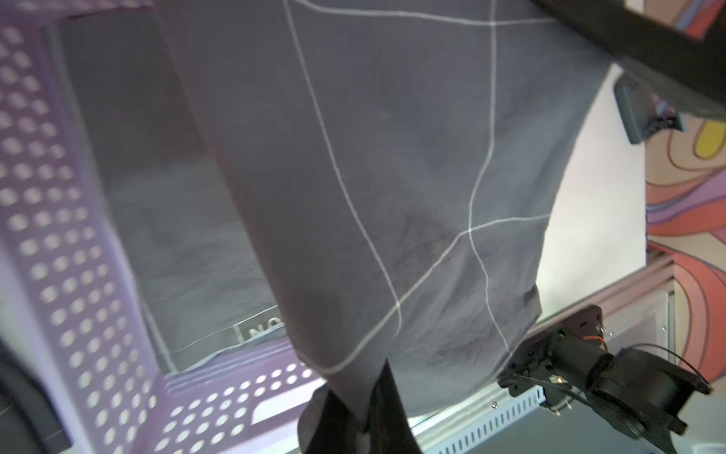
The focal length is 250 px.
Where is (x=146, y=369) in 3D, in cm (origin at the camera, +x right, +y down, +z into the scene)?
(-19.3, 12.2, 22.6)

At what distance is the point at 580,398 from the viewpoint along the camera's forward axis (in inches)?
13.20

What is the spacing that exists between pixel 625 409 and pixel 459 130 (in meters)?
0.406

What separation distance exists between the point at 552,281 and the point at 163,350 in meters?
0.496

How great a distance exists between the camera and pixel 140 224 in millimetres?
216

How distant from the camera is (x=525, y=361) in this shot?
37.4 centimetres

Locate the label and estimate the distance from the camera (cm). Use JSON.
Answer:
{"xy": [261, 329], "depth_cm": 26.0}

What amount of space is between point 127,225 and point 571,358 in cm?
53.0

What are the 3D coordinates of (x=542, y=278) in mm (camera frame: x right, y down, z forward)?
(268, 76, 378)

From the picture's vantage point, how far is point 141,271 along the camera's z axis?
221 millimetres

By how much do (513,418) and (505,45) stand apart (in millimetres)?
495

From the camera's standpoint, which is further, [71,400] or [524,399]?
[524,399]

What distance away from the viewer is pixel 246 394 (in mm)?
250

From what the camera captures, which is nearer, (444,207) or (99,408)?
(444,207)

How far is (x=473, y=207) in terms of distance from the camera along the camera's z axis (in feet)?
0.280

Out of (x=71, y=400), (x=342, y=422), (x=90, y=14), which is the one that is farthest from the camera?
(x=90, y=14)

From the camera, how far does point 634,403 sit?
274 millimetres

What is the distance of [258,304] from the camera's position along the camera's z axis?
0.254m
